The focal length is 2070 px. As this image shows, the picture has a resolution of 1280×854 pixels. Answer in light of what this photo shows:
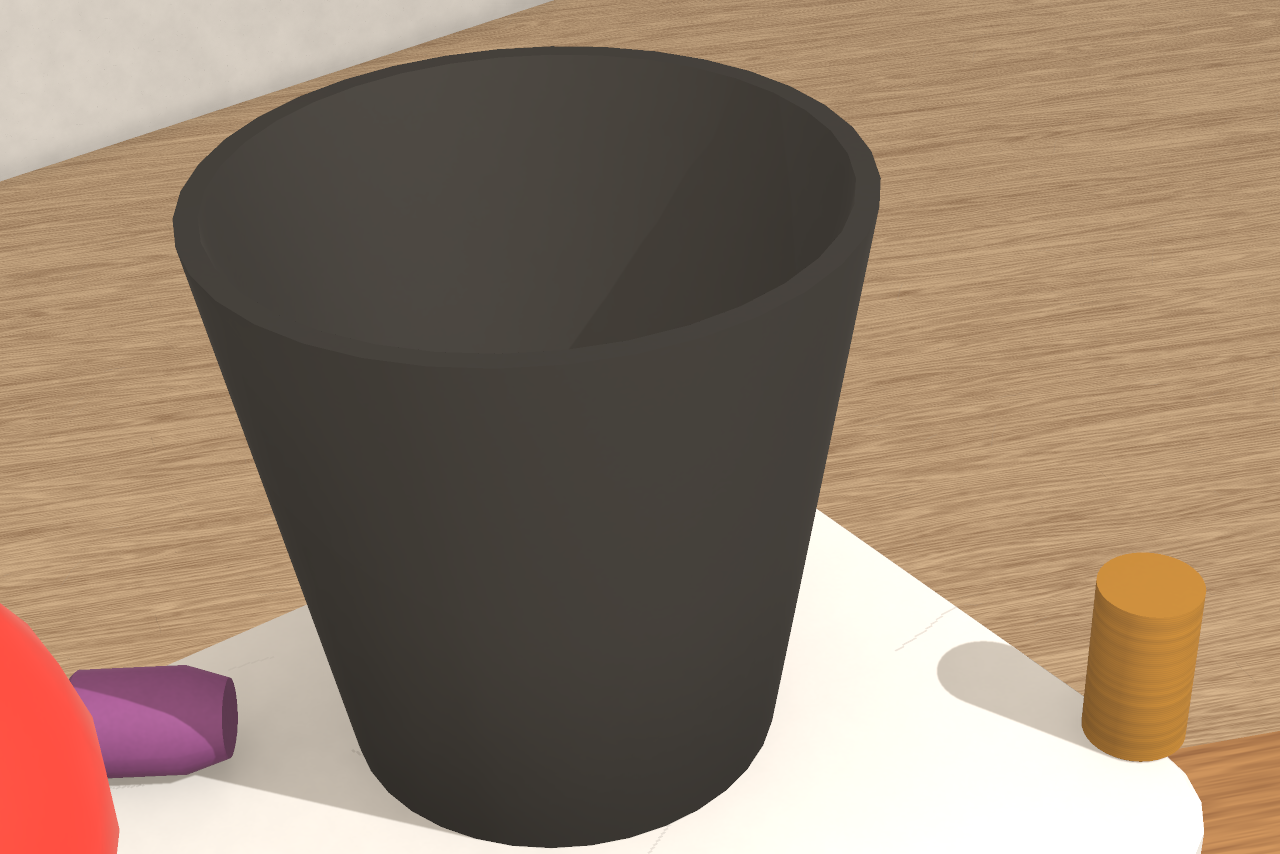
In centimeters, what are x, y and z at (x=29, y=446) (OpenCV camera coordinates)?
(-76.2, 2.4, 258.8)

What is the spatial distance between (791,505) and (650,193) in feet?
0.195

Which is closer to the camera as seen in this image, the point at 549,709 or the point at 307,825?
the point at 549,709

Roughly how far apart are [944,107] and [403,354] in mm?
3191

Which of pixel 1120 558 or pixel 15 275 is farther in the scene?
pixel 15 275

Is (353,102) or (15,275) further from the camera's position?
(15,275)

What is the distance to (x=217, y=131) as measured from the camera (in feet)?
10.998

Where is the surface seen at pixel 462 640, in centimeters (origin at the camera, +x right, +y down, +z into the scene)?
(-2.1, 2.6, 24.8)

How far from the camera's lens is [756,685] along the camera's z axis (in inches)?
10.74

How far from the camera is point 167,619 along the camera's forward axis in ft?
7.497

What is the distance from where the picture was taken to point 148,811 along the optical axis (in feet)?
0.925

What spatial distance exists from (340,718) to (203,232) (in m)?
0.080

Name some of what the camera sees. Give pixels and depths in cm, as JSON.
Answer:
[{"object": "cap", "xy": [1142, 655], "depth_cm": 27.3}]

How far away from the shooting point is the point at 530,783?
265 mm

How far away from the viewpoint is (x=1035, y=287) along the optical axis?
2832 millimetres

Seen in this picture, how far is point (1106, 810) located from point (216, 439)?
238.5 centimetres

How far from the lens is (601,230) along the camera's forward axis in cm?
29.7

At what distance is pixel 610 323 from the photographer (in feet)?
0.991
